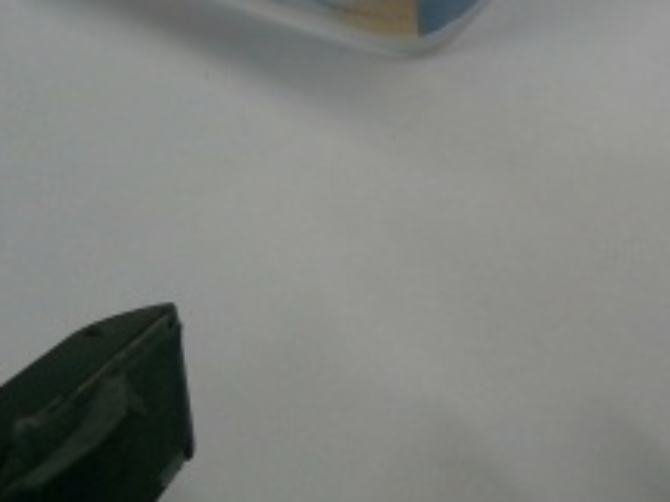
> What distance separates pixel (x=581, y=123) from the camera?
17 centimetres
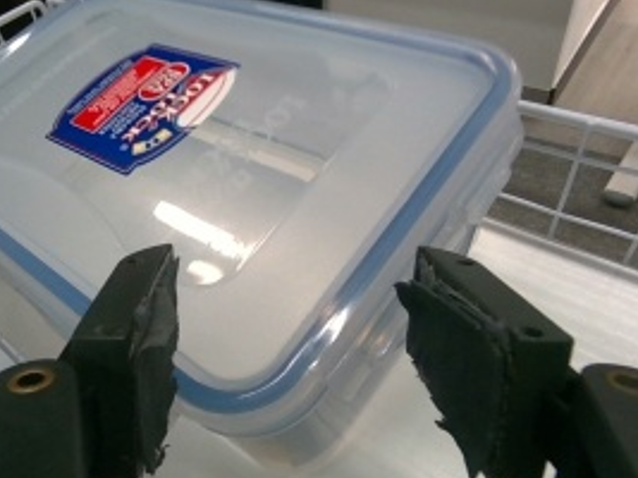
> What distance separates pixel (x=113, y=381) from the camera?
7 centimetres
